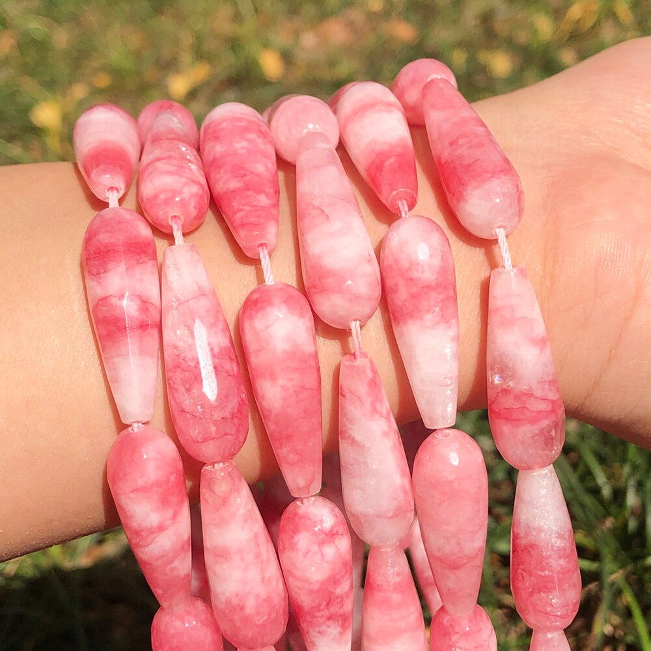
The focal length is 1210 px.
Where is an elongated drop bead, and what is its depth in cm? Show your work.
Pixel: (124, 307)
Opposite edges: (114, 207), (138, 420)
Size in pixels = √((138 − 114)² + (420 − 207)²) = 214 px
True size ≈ 2.9 cm
Distance = focal length × true size / size in pixels = 1210 × 2.9 / 214 = 16.4 cm
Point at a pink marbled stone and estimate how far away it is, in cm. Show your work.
Pixel: (200, 361)
Opposite edges: (179, 244), (220, 461)
Size in pixels = √((220 − 179)² + (461 − 244)²) = 221 px
True size ≈ 3.0 cm
Distance = focal length × true size / size in pixels = 1210 × 3.0 / 221 = 16.4 cm
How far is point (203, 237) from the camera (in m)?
0.180
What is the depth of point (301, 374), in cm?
16.3
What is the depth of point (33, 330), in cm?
17.1
